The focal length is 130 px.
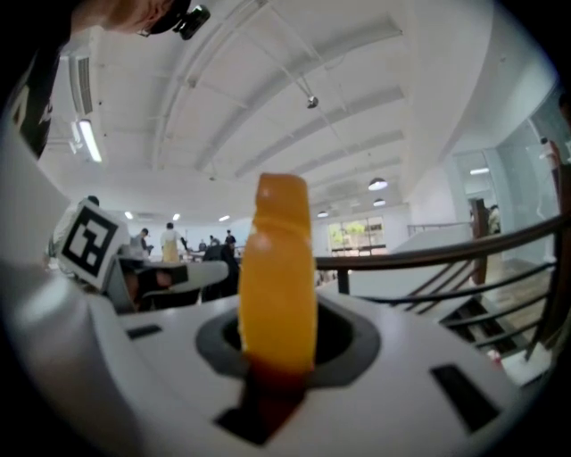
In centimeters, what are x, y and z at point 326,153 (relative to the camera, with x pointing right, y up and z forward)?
(116.4, 222.9, 375.8)

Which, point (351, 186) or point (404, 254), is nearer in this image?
point (404, 254)

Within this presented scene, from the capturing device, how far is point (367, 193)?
5.477 meters

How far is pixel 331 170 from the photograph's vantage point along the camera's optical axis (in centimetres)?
445.4

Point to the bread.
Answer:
[278,277]

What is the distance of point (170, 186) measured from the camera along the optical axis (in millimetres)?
3660

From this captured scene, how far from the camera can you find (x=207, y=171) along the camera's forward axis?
366.6 cm

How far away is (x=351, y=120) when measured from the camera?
245.6 cm

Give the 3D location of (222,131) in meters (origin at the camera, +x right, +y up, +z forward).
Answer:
(-1.478, 2.116, 2.488)

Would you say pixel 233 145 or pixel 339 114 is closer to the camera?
pixel 339 114

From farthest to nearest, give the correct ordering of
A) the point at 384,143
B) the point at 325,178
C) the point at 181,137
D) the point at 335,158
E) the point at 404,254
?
1. the point at 325,178
2. the point at 335,158
3. the point at 384,143
4. the point at 181,137
5. the point at 404,254

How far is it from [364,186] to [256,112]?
508.4cm

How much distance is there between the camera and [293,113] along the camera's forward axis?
7.810 feet

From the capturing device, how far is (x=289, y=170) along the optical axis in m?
4.597

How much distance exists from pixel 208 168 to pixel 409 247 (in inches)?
199.28

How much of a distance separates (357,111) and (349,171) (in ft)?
8.422

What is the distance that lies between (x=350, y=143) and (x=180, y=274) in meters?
4.362

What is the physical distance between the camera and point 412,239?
1398mm
